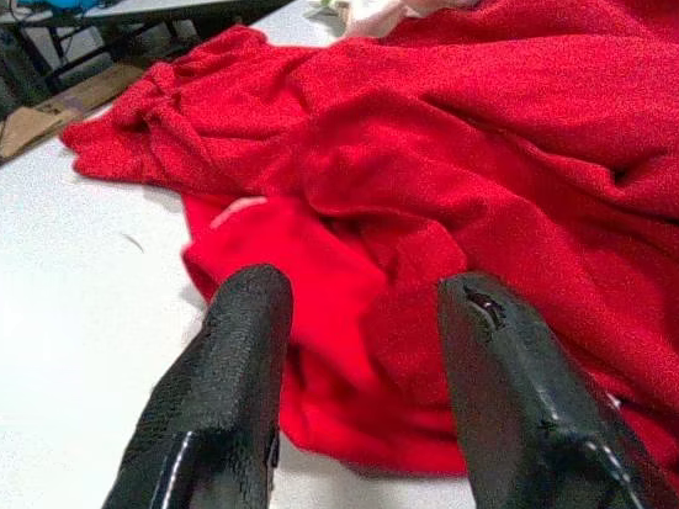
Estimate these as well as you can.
Could you work out the distance between the surface at 410,356 and the surface at 171,396?
[A] 19.8 cm
[B] 9.4 cm
Answer: [B] 9.4 cm
The surface at 234,285 — depth?
[A] 8.6 cm
[B] 18.8 cm
[C] 4.0 cm
[D] 1.8 cm
Answer: [A] 8.6 cm
How far is the surface at 356,308 from where the picture was taken?
[A] 25.0 cm
[B] 16.6 cm
Answer: [B] 16.6 cm
does the camera sit more than 30 cm from the surface at 410,356
[A] No
[B] Yes
Answer: [A] No
Depth reading at the surface at 619,337?
[A] 23.4 cm
[B] 42.0 cm
[C] 13.1 cm
Answer: [C] 13.1 cm
